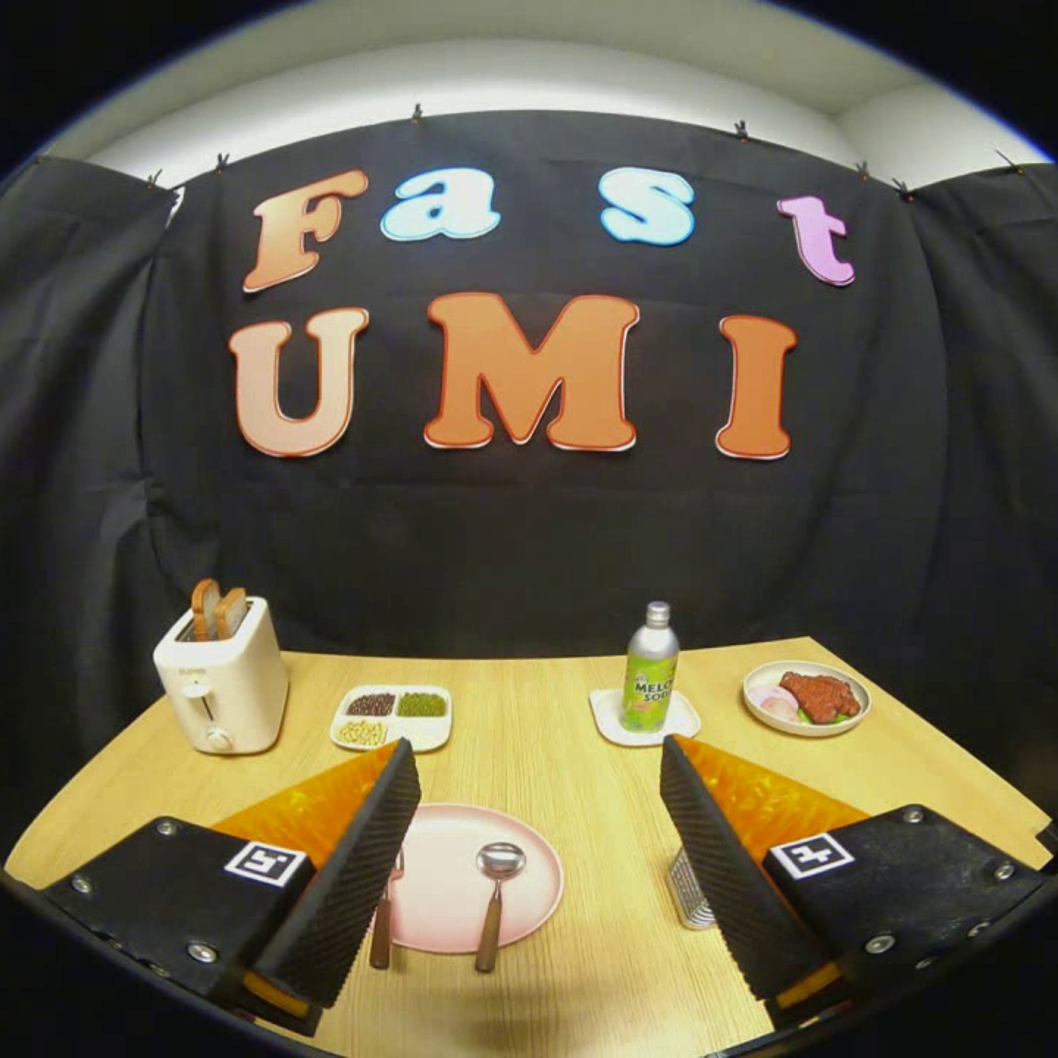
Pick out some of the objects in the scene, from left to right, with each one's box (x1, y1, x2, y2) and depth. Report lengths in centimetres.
white toaster: [153, 597, 288, 755], 43.6 cm
colorful letter sign: [229, 307, 370, 457], 70.7 cm
colorful letter sign: [381, 168, 501, 241], 62.8 cm
pink plate: [389, 804, 563, 954], 29.5 cm
colorful letter sign: [423, 292, 639, 451], 71.3 cm
metal spoon: [475, 842, 526, 973], 33.9 cm
green bottle: [622, 601, 680, 732], 51.6 cm
colorful letter sign: [716, 316, 796, 460], 74.9 cm

